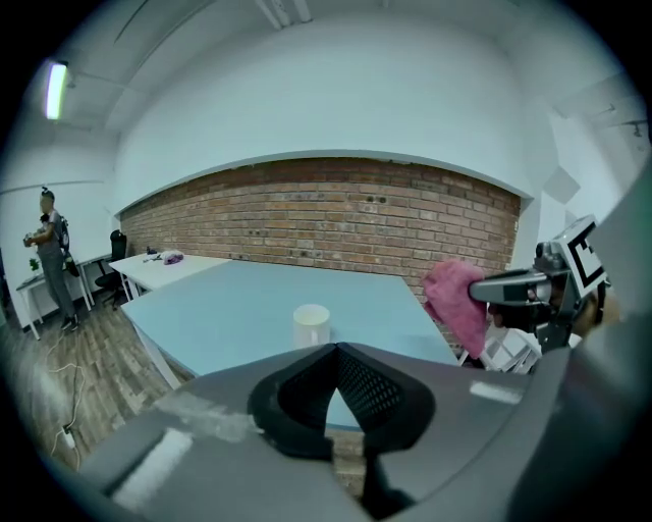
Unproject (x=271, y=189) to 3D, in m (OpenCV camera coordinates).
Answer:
(-0.366, -0.487, 0.882)

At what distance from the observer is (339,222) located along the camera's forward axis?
870 mm

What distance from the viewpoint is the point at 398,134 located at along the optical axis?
577 mm

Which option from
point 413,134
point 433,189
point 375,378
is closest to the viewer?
point 375,378

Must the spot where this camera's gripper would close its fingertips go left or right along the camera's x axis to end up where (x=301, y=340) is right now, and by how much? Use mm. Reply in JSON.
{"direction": "left", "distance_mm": 69}

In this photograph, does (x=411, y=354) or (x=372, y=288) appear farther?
(x=372, y=288)

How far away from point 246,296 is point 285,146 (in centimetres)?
77.4

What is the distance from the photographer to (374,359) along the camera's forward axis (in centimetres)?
8.3

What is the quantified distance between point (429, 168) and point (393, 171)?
0.702 ft

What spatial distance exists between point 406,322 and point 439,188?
778mm

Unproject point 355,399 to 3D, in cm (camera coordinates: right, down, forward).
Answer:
(1.7, 9.0, 8.4)

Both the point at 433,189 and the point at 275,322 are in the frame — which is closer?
the point at 275,322

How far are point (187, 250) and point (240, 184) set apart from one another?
875 mm

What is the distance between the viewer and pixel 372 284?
742 millimetres

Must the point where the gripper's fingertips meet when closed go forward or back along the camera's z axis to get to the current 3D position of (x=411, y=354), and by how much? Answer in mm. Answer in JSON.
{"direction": "forward", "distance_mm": 210}

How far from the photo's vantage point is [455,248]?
77.9cm

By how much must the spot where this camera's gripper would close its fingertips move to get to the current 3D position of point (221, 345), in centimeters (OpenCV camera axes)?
(-27.7, 14.5, 20.4)

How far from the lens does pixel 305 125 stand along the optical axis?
635 millimetres

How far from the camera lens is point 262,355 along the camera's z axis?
307 millimetres

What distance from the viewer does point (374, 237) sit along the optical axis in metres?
0.856

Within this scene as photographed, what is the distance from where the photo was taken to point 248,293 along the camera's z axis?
0.595m

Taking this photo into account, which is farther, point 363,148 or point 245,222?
point 245,222

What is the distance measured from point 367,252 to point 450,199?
59.5 centimetres

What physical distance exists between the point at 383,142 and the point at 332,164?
0.997 ft

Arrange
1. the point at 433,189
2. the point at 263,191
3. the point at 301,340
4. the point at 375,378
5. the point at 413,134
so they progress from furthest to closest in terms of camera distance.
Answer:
1. the point at 263,191
2. the point at 433,189
3. the point at 413,134
4. the point at 301,340
5. the point at 375,378

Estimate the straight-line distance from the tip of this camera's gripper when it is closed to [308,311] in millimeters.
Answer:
235

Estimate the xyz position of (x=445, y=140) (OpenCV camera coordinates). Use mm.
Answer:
(590, -639, 536)
